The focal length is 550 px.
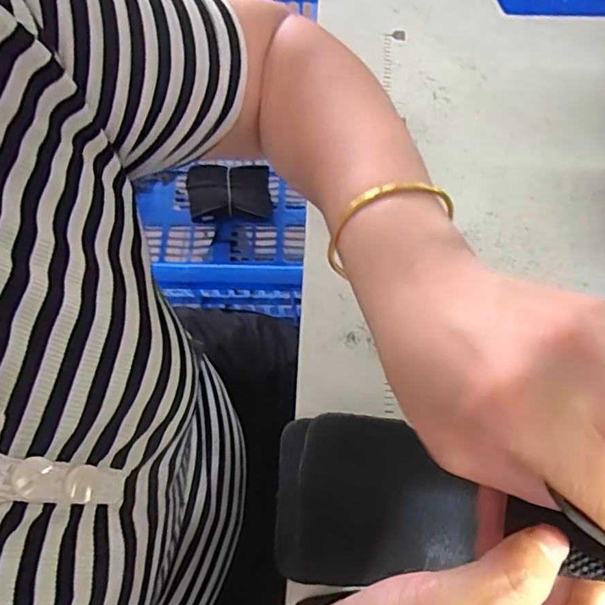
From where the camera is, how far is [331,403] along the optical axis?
14.68 inches

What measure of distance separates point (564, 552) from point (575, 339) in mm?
80

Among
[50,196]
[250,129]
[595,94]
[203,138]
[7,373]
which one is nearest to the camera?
[7,373]

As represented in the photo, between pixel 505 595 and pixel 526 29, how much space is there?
1.671 ft

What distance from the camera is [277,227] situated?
3.531 feet

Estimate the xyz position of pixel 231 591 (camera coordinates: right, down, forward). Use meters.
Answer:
(-0.057, 0.233, 0.427)

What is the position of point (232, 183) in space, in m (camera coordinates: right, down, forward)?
(-0.125, -0.215, 1.039)

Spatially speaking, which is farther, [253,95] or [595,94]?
[595,94]

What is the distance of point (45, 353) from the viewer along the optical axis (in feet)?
0.733

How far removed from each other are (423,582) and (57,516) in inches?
5.70

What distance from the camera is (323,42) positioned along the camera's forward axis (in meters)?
0.321

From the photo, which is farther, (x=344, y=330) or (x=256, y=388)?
(x=256, y=388)

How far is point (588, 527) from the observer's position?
153mm

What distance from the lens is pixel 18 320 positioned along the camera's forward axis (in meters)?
0.218

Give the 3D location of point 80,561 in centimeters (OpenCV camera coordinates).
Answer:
(-9.0, 10.5, 22.0)

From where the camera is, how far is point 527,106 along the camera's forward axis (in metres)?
0.472

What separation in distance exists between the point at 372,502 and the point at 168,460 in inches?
5.18

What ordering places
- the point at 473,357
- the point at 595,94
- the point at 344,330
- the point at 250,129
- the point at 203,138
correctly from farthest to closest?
the point at 595,94, the point at 344,330, the point at 250,129, the point at 203,138, the point at 473,357

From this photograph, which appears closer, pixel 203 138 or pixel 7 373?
pixel 7 373

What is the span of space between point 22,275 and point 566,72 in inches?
18.65

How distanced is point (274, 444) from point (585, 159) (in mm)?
358

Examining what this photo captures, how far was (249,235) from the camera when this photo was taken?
107.9 cm

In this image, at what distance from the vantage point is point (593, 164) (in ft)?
1.443
